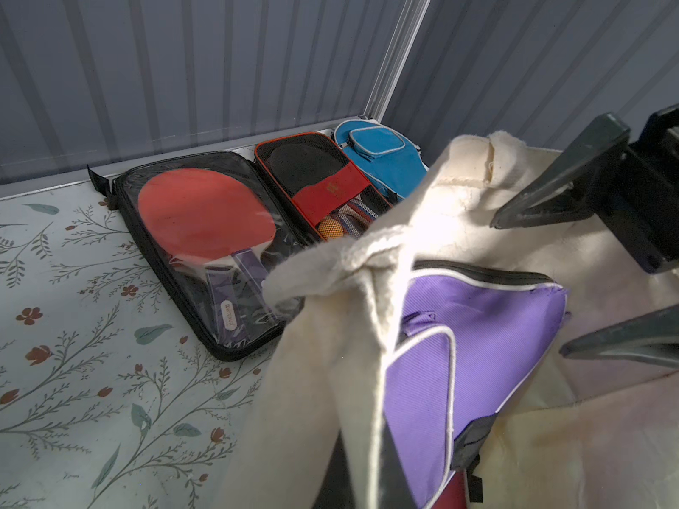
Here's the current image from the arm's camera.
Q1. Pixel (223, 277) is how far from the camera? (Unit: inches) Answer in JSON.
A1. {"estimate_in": 13}

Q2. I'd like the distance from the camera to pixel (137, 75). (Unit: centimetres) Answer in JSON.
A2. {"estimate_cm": 38}

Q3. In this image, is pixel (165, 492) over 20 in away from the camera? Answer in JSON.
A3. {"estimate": false}

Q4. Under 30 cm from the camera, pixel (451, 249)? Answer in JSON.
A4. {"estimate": true}

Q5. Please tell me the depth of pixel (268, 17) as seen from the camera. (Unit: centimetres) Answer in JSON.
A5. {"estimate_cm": 44}

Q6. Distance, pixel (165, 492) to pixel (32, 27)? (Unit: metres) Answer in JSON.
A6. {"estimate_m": 0.42}

